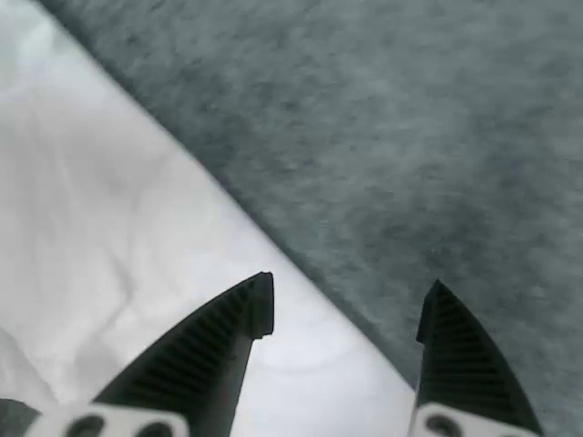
**What's the distance from my viewpoint to the spot at pixel 319,39?**
approximately 0.200 m

**Distance of the spot at pixel 281,54 from the lens?**
approximately 0.199 m

**Compute the depth of the spot at pixel 385,203 in camera coordinates.**
approximately 0.213 m

**How far does the spot at pixel 385,203 sit from the spot at pixel 352,188?**
approximately 0.019 m

